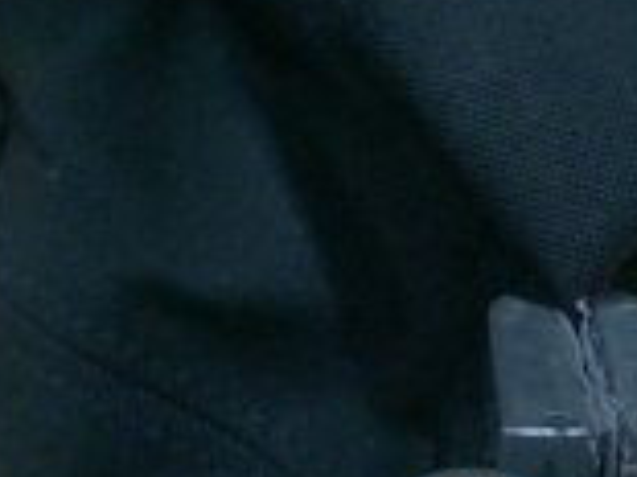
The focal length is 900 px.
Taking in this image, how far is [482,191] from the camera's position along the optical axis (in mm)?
101

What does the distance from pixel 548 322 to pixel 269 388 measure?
7.0 centimetres

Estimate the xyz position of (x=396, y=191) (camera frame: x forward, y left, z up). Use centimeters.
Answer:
(13.3, -1.2, 0.7)

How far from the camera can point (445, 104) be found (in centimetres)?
10.3

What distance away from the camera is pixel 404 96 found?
0.108 m

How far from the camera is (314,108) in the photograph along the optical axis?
0.476 feet

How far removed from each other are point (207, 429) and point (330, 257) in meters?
0.037

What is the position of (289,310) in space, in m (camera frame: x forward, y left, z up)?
(0.151, 0.004, -0.012)

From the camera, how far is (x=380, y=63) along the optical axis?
0.112 metres

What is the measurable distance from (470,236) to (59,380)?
0.080 meters

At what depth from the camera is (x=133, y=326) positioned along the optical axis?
156 mm

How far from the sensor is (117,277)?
157mm

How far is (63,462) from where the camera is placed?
16.6 centimetres

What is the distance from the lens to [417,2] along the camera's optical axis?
0.359ft

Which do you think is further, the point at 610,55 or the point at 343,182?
the point at 343,182

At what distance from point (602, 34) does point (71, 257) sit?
0.096 meters

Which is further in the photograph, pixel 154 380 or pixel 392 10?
pixel 154 380

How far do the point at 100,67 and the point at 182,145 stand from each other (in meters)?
0.020

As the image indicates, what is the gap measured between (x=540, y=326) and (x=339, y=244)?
2.25 inches

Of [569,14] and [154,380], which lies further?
[154,380]

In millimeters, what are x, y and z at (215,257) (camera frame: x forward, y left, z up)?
(153, 16, -3)
